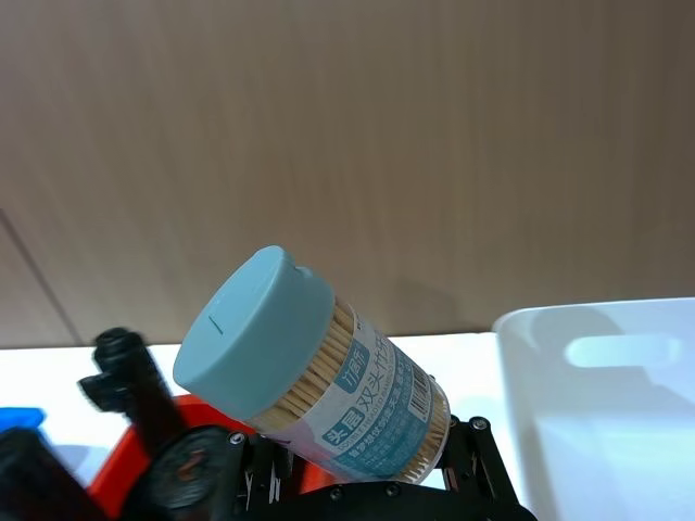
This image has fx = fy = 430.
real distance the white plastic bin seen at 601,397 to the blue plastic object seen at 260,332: 35.7 centimetres
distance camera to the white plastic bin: 34.5 centimetres
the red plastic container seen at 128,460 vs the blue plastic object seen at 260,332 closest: the blue plastic object
